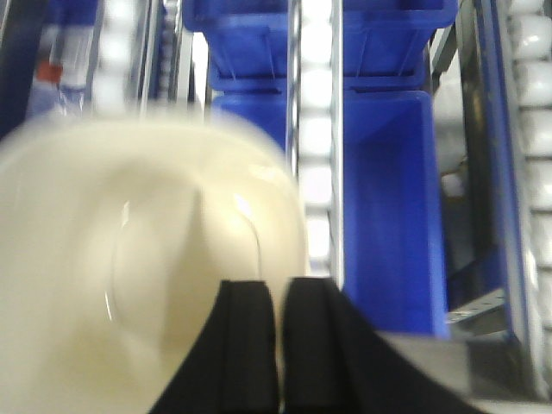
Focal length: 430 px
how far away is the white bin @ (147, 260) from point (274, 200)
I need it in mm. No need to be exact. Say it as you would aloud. seventy millimetres
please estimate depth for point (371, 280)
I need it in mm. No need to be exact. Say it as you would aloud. seven hundred fifty-five millimetres
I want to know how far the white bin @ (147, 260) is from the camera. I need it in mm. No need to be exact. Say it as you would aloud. one hundred ninety-nine millimetres
